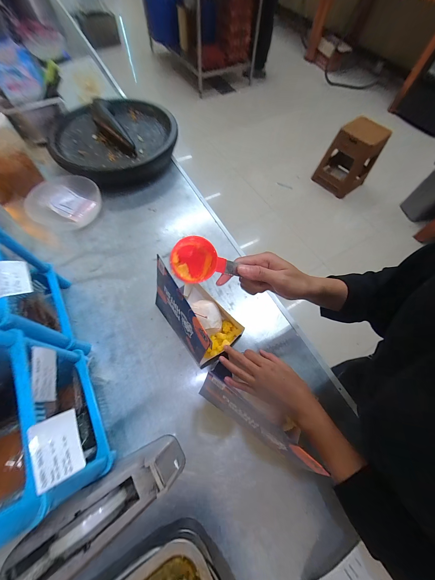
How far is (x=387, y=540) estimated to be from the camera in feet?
0.864

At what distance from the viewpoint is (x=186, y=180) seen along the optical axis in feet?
2.133

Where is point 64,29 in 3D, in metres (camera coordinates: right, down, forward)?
(-1.027, -1.743, 1.427)

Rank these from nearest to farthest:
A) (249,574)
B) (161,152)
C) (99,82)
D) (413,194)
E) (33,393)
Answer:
(33,393) < (249,574) < (161,152) < (99,82) < (413,194)

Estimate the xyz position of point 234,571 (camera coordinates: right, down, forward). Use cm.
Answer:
(2.4, 40.3, 30.5)

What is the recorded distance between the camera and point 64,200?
568 millimetres

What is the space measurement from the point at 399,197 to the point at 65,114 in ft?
7.258

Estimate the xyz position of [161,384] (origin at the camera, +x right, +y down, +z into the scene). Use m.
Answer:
(-0.108, 0.183, 0.411)

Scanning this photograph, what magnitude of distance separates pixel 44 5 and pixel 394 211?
2.722 metres

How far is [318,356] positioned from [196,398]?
10.28 inches

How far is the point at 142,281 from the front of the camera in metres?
0.504

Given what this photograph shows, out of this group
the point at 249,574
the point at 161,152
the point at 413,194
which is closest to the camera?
the point at 249,574

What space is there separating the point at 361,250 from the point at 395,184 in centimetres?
57.2

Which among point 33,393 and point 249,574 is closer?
point 33,393

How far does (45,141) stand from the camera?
653 mm

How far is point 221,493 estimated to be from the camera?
0.351m

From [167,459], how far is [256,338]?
0.864ft

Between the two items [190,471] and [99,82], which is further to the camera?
[99,82]

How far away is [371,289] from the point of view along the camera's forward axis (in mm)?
392

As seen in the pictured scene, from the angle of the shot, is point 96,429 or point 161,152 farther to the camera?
point 161,152

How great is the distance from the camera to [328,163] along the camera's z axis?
1742mm

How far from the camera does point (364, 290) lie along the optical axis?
394 mm

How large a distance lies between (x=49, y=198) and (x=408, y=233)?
220.3 cm
